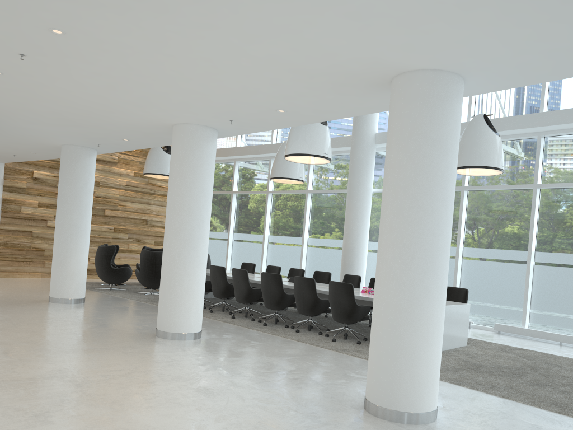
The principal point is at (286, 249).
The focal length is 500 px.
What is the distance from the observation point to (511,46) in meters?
3.75

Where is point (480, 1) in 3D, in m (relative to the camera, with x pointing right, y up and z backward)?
(1.23, 1.57, -3.15)

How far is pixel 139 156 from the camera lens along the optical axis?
16187mm

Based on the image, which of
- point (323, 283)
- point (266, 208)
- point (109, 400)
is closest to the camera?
point (109, 400)

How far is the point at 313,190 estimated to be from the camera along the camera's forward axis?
47.8ft

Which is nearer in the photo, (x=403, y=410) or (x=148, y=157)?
(x=403, y=410)

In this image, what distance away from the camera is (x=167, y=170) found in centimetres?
1322

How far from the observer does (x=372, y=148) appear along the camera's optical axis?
1270cm

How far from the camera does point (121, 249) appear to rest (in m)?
15.9

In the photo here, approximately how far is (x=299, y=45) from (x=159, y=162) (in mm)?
9773

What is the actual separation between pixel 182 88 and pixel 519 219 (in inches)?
322

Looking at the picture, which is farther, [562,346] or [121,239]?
[121,239]

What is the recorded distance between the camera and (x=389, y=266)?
4445mm

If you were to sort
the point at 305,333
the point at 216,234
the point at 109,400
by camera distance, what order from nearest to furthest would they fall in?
the point at 109,400, the point at 305,333, the point at 216,234

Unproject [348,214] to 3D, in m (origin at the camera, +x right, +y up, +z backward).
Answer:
(1.60, 0.91, -12.76)

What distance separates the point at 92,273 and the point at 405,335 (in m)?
13.1

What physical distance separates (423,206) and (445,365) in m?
3.34

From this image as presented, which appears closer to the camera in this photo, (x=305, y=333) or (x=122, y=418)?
(x=122, y=418)

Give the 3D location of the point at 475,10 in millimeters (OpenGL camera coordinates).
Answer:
(1243, 1568, -3256)

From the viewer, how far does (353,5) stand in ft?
10.9

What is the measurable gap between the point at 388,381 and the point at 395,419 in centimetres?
33

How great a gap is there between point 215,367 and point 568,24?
4.63 m

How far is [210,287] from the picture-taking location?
10641 mm
